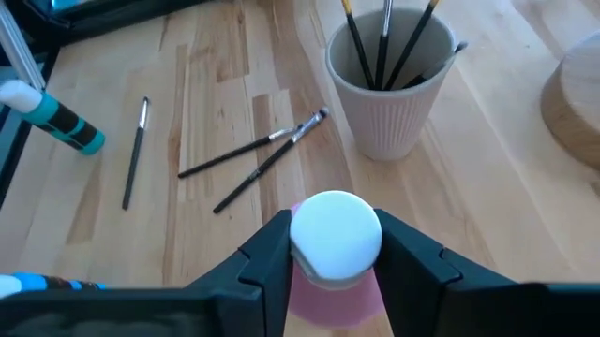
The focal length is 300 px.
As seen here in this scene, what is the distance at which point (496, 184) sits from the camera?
0.250 m

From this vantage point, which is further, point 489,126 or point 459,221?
point 489,126

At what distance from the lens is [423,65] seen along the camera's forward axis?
21.7 centimetres

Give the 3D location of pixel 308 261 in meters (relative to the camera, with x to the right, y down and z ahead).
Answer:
(0.001, 0.026, 0.086)

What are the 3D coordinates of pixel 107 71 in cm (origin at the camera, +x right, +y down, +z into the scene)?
(-28.9, -14.1, 43.5)

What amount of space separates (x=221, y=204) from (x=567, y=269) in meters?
0.282

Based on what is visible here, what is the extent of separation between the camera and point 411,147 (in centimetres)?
26.8

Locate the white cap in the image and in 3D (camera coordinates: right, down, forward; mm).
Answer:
(335, 233), at (9, 19, 89)

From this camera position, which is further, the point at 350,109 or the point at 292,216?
the point at 350,109

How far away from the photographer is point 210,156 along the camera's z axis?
0.326 metres

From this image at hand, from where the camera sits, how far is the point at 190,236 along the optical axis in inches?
11.29

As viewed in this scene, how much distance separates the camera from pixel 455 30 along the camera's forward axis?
0.337 meters

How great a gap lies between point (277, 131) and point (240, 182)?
2.61 inches

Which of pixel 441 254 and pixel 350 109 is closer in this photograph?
pixel 441 254

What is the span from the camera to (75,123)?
0.333 m

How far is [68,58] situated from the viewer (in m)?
0.470

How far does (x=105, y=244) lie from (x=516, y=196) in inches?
14.97

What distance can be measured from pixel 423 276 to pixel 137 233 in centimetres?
30.8
